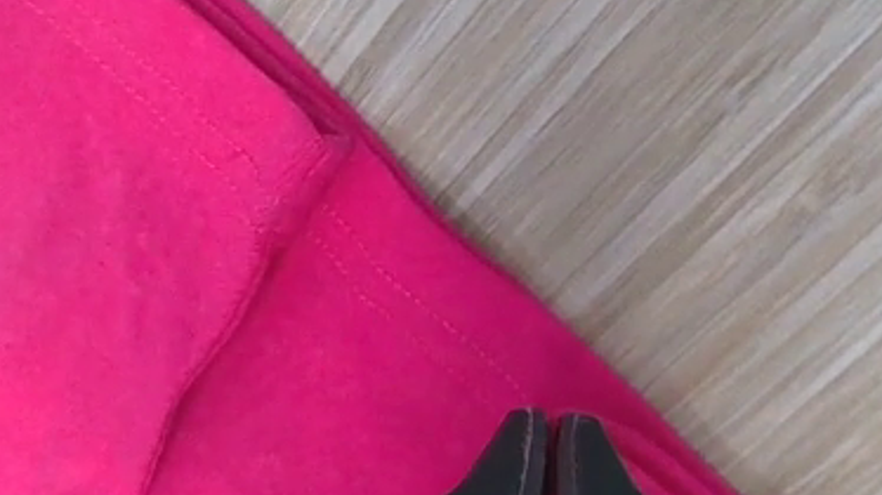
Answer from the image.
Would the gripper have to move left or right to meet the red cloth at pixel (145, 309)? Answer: Left.
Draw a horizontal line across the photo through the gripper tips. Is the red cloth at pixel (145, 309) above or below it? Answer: Above.
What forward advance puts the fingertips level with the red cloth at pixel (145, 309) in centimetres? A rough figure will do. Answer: 4 cm.
